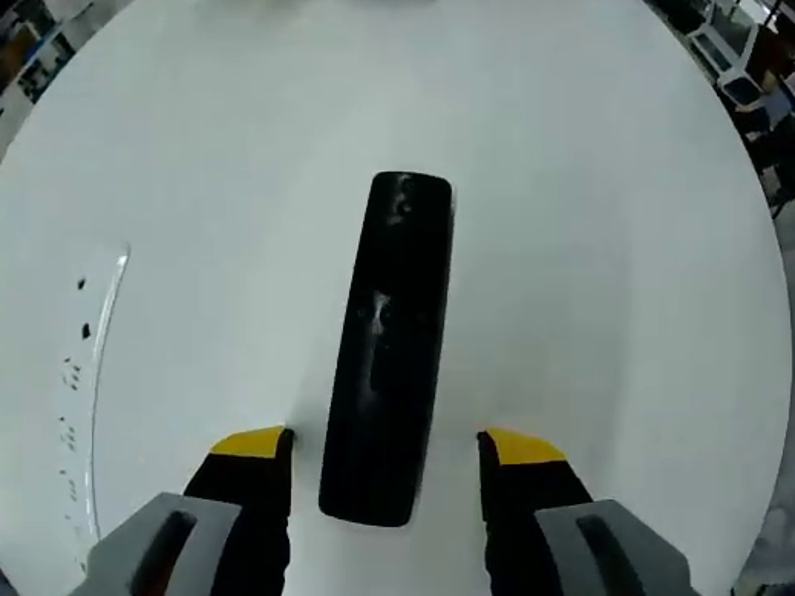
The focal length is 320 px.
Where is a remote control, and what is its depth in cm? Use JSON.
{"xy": [389, 336], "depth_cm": 12.2}
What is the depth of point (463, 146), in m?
0.170
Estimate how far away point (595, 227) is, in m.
0.154
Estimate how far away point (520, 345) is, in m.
0.135
